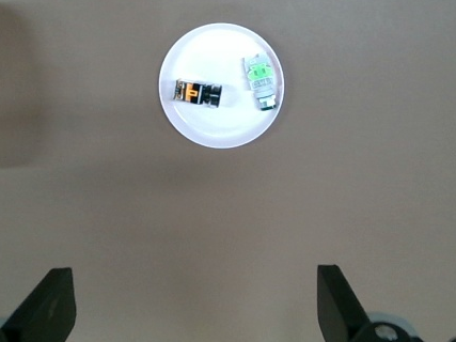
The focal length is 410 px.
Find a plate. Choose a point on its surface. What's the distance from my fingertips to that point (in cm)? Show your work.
Where the fingertips would meet: at (195, 274), depth ≈ 16.4 cm
Plate: at (209, 55), depth ≈ 61.1 cm
Ahead = object depth - fingertip depth = 61.1 - 16.4 = 44.7 cm
Right of the fingertips ≈ -0.8 cm
Down from the fingertips ≈ -16.1 cm
Straight-line distance = √(ahead² + right² + down²) = √(44.7² + (-0.8)² + (-16.1)²) = 47.5 cm
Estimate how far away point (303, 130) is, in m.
0.63
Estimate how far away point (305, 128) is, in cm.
62.9
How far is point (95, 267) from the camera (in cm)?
68.7
